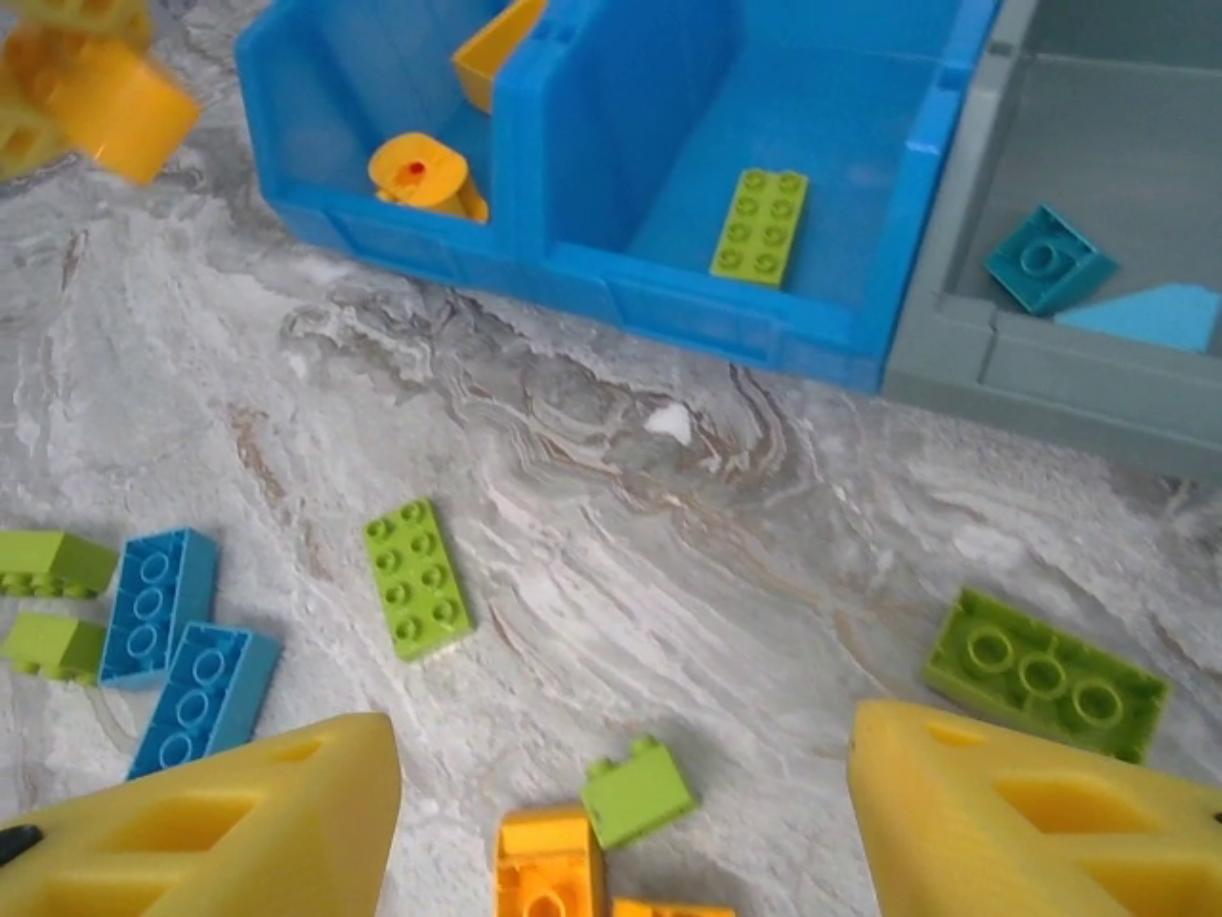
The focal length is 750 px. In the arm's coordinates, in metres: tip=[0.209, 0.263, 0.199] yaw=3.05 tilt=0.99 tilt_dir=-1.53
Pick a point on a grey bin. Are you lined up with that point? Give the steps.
Grey bin: pixel (1093, 113)
Where the gripper would land if lowered vertically: (739, 834)
Offset right in the image: about 0.200 m
Offset up in the image: about 0.301 m
Image right, in the arm's axes = (cos(yaw), sin(yaw)) = (cos(3.05), sin(3.05)) = (-0.996, 0.091)
Image up, in the arm's axes = (-sin(yaw), cos(yaw)) = (-0.091, -0.996)
Move = offset right * image right + offset up * image up = 0.200 * (-0.996, 0.091) + 0.301 * (-0.091, -0.996) = (-0.227, -0.282) m
Target = tip + move = (0.209, 0.263) + (-0.227, -0.282) = (-0.018, -0.019) m
Length of the move = sqrt((-0.227)^2 + (-0.282)^2) = 0.362 m
Lined up (within 0.02 m)? 0.362 >= 0.02, so no
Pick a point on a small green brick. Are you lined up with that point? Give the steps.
Small green brick: pixel (766, 209)
Where the gripper would land if lowered vertically: (739, 834)
Offset right in the image: about 0.041 m
Offset up in the image: about 0.253 m
Image right, in the arm's axes = (cos(yaw), sin(yaw)) = (cos(3.05), sin(3.05)) = (-0.996, 0.091)
Image up, in the arm's axes = (-sin(yaw), cos(yaw)) = (-0.091, -0.996)
Move = offset right * image right + offset up * image up = 0.041 * (-0.996, 0.091) + 0.253 * (-0.091, -0.996) = (-0.064, -0.248) m
Target = tip + move = (0.209, 0.263) + (-0.064, -0.248) = (0.145, 0.015) m
Length of the move = sqrt((-0.064)^2 + (-0.248)^2) = 0.256 m
Lined up (within 0.02 m)? 0.256 >= 0.02, so no
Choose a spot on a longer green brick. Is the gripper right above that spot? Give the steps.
Longer green brick: pixel (58, 564)
Where the gripper would land if lowered vertically: (739, 834)
Offset right in the image: about -0.279 m
Offset up in the image: about 0.112 m
Image right, in the arm's axes = (cos(yaw), sin(yaw)) = (cos(3.05), sin(3.05)) = (-0.996, 0.091)
Image up, in the arm's axes = (-sin(yaw), cos(yaw)) = (-0.091, -0.996)
Move = offset right * image right + offset up * image up = -0.279 * (-0.996, 0.091) + 0.112 * (-0.091, -0.996) = (0.268, -0.137) m
Target = tip + move = (0.209, 0.263) + (0.268, -0.137) = (0.477, 0.126) m
Length of the move = sqrt(0.268^2 + (-0.137)^2) = 0.301 m
Lined up (within 0.02 m)? 0.301 >= 0.02, so no
